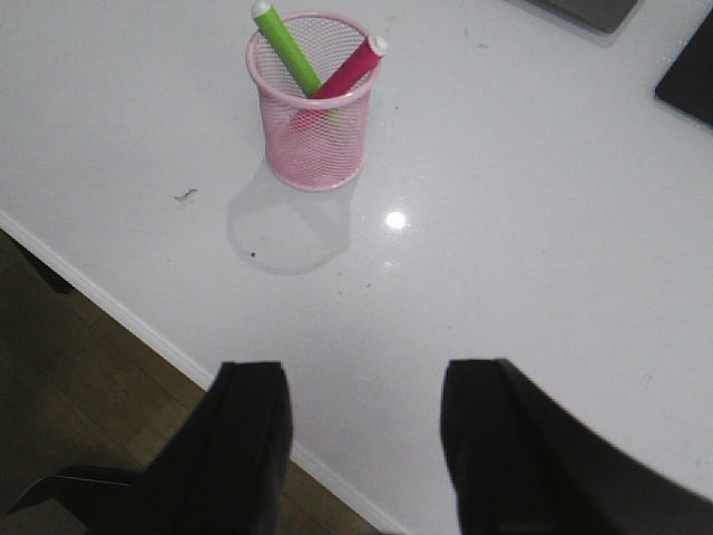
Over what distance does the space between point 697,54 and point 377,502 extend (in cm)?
50.8

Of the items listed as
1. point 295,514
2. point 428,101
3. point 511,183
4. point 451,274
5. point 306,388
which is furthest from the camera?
point 295,514

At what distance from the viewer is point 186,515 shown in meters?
0.075

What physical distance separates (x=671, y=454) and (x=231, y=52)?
1.528 feet

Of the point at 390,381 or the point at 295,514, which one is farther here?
the point at 295,514

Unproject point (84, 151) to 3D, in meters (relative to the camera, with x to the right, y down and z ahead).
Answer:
(-0.214, -0.082, 0.441)

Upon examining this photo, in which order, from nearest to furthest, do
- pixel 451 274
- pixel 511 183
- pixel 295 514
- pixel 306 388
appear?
pixel 306 388, pixel 451 274, pixel 511 183, pixel 295 514

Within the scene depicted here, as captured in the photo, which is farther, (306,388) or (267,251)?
(267,251)

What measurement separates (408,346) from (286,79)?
218mm

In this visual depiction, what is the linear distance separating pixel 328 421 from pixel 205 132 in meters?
0.257

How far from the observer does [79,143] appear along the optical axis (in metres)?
0.444

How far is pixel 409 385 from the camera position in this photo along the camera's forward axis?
364mm

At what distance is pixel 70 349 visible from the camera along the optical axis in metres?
1.186

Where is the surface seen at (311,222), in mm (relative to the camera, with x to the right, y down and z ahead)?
(-32, -25, 420)

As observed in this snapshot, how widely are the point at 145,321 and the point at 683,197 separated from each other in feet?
1.399

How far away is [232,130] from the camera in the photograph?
459mm

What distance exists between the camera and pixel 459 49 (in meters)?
0.520

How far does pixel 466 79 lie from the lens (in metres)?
0.501

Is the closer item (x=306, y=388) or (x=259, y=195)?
(x=306, y=388)

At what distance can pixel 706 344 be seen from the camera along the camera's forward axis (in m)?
0.388

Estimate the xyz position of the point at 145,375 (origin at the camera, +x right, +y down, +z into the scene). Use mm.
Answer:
(-439, 254, 1166)

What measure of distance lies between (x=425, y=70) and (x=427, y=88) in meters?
0.022

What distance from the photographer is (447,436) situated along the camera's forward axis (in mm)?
109
